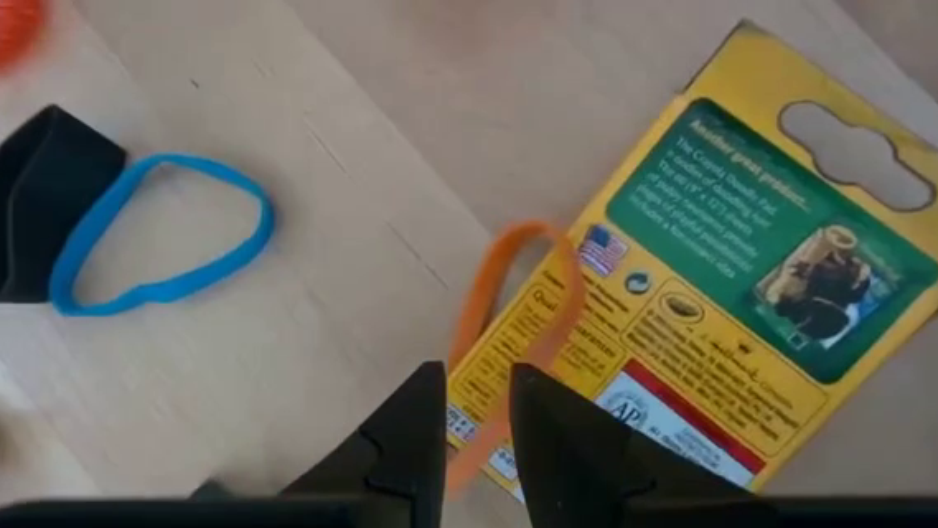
Hand cam up/down from the tool axis for the black clip	Up
sideways move to the black clip	11.9 centimeters left
end effector to the black clip axial	4.7 centimeters
the yellow-and-green crayon box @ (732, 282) in-plane end effector correction	5.7 centimeters right / 1.6 centimeters up
the yellow-and-green crayon box offset from the jaw tips along pointing direction	1.7 centimeters
